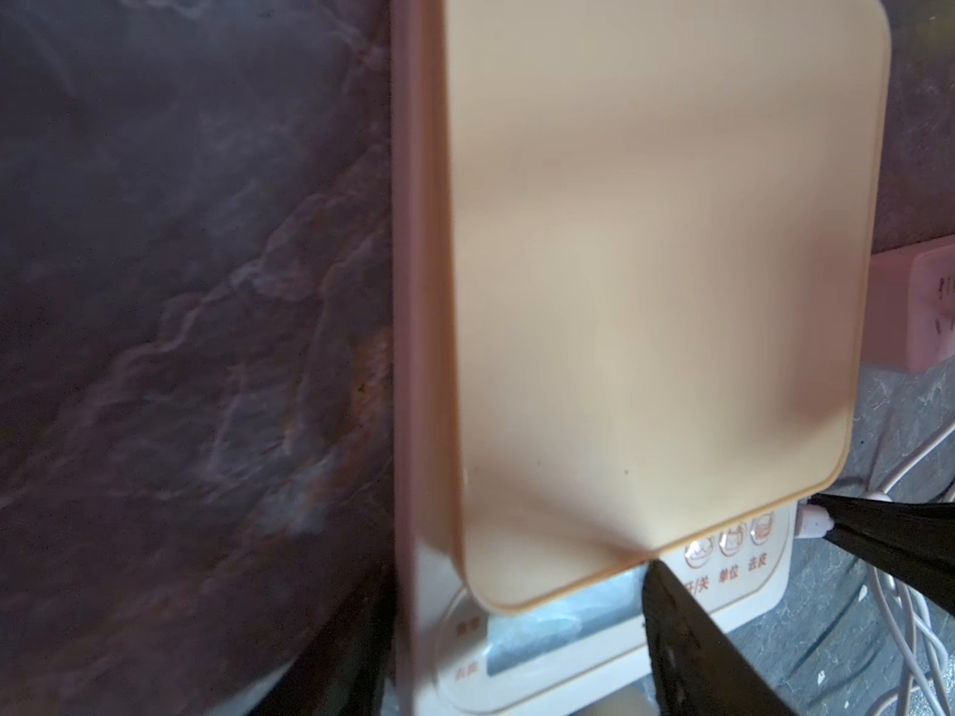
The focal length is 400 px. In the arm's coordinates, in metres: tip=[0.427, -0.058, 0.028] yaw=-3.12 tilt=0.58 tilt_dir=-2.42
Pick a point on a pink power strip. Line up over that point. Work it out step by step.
Pink power strip: at (923, 274)
Where the gripper would land: (518, 582)
Error right in the picture ≈ 0.167 m
Error up in the picture ≈ 0.071 m
Picture right, in the arm's axes = (cos(yaw), sin(yaw)) = (cos(-3.12), sin(-3.12)) = (-1.000, -0.022)
Picture up, in the arm's axes = (-sin(yaw), cos(yaw)) = (0.022, -1.000)
Move = error right · picture right + error up · picture up = 0.167 · (-1.000, -0.022) + 0.071 · (0.022, -1.000) = (-0.165, -0.075) m
Goal = tip + move = (0.427, -0.058) + (-0.165, -0.075) = (0.262, -0.133) m
Distance to move = √((-0.165)² + (-0.075)²) = 0.181 m
Lined up already (within 0.02 m)? 0.181 ≥ 0.02, so no
